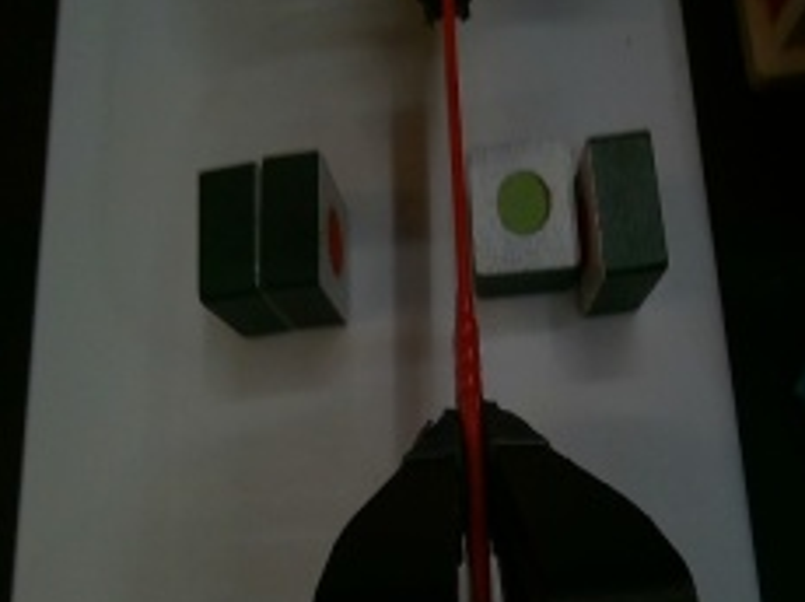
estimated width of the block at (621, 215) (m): 0.03
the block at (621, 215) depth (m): 0.19
